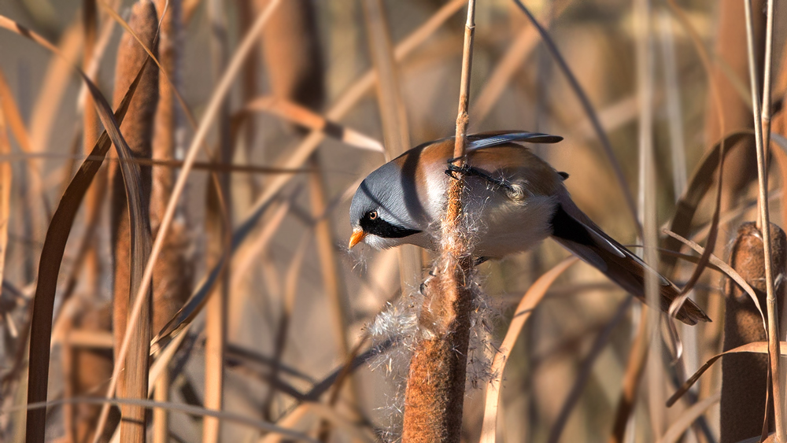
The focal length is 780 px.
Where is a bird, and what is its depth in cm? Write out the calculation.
Pixel: (493, 209)
Edge pixels: (371, 175), (707, 316)
Apparent size = √((707 − 371)² + (316 − 175)²) = 364 px
Physical size ≈ 15.0 cm
Depth = focal length × physical size / apparent size = 780 × 15.0 / 364 = 32.1 cm
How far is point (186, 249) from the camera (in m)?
0.34
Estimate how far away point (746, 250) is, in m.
0.27
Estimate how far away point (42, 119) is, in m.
0.37
